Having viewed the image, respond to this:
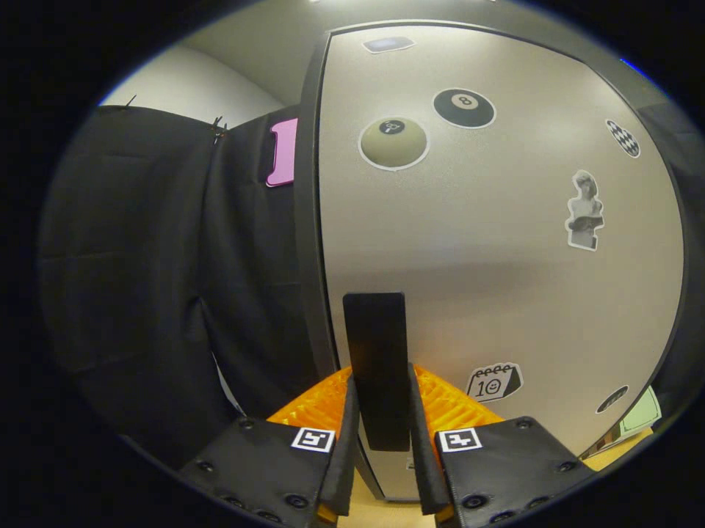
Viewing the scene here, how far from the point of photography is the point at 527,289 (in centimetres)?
11.9

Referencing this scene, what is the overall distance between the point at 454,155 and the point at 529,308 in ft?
0.421

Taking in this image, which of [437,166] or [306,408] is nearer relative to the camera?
[306,408]

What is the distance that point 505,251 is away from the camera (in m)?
0.122

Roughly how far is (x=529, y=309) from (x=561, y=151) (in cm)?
14.8

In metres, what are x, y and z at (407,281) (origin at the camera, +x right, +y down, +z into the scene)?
(0.032, 0.012, 0.136)

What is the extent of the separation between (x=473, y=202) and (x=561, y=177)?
84 millimetres

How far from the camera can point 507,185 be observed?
0.122 metres

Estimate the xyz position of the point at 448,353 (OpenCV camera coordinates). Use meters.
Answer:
(0.062, 0.067, 0.134)

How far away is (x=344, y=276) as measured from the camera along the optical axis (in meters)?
0.149

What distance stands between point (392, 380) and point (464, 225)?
0.362 ft

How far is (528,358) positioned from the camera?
0.396 ft

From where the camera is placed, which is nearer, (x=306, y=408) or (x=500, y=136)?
(x=306, y=408)

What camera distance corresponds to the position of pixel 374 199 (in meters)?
0.143

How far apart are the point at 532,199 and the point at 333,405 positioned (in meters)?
0.184

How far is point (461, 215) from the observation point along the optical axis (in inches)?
5.13

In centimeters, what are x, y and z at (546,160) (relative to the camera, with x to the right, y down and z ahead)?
(13.9, -9.1, 11.2)

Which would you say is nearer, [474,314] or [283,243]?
[474,314]

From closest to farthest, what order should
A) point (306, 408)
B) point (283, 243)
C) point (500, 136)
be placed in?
point (306, 408)
point (500, 136)
point (283, 243)

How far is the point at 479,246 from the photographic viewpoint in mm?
126

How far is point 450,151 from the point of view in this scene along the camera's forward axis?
13.1 cm

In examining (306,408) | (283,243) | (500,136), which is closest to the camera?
(306,408)

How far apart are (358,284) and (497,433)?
0.119 m
